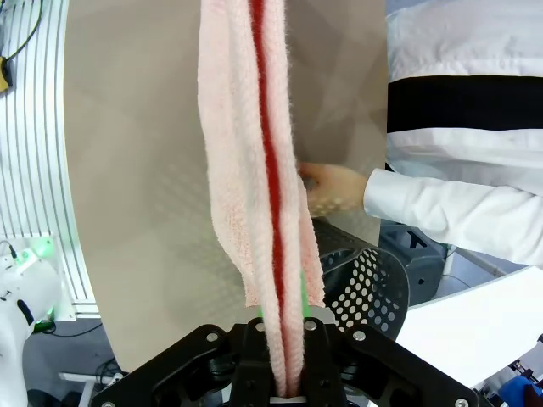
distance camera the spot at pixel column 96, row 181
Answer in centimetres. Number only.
47.3

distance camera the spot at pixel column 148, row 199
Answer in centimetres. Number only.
50.3

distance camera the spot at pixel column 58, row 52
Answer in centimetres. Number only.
49.8

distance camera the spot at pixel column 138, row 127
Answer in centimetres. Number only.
46.6

